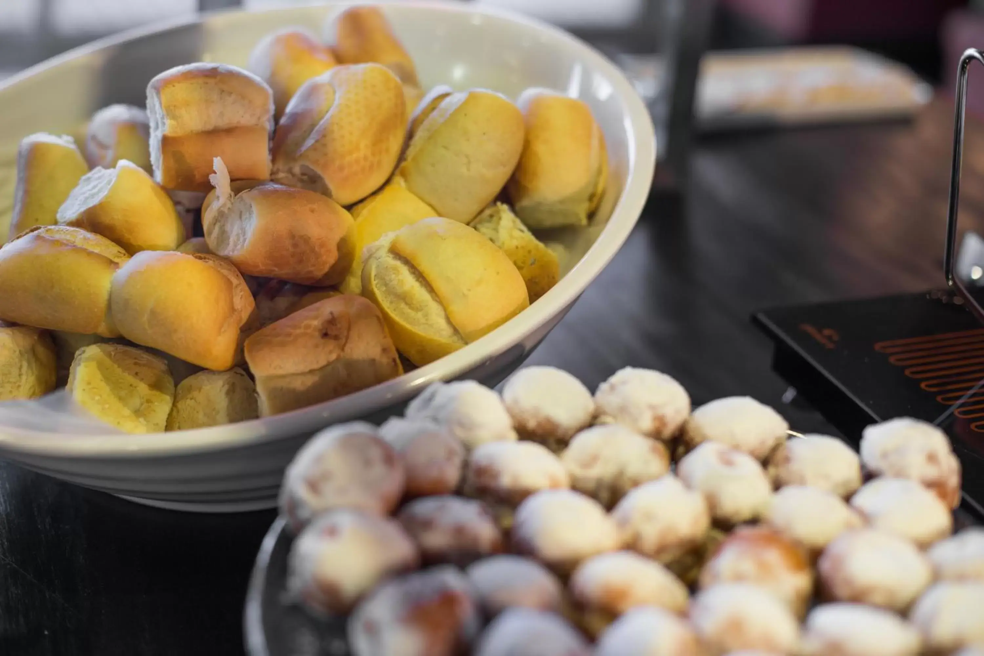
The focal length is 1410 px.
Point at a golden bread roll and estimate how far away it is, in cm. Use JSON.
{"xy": [441, 286], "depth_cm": 68.8}
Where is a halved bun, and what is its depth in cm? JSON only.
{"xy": [182, 306], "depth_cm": 65.5}
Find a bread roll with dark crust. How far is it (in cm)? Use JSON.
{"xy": [320, 354], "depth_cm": 64.9}
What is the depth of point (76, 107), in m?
0.880
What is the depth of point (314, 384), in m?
0.648
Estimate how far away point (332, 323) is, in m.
0.655
